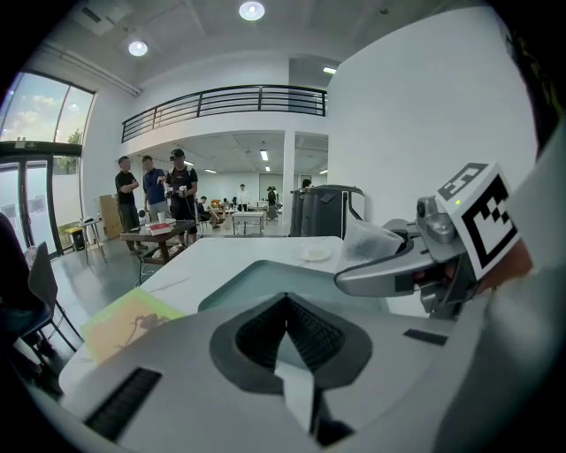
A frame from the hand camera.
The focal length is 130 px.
The actual distance between the spot at x=347, y=152 and the spot at x=262, y=234 is close to 2.5 m.
As for the spot at x=347, y=152 and the spot at x=246, y=174, the farther away is the spot at x=246, y=174.
Between the spot at x=262, y=234 and the spot at x=355, y=158, the one lying at greater depth is the spot at x=262, y=234.
In camera coordinates, the spot at x=337, y=245 has a depth of 0.6 m.
A string stretched from the spot at x=209, y=278 to the spot at x=246, y=174 would measure 5.4 m.
The real-world distance between the spot at x=176, y=308 and the spot at x=355, y=158 is approximately 2.3 m.
In camera coordinates, the spot at x=176, y=308 has a depth of 0.2 m.
The distance between the lens and the spot at x=209, y=278 is 0.3 m.
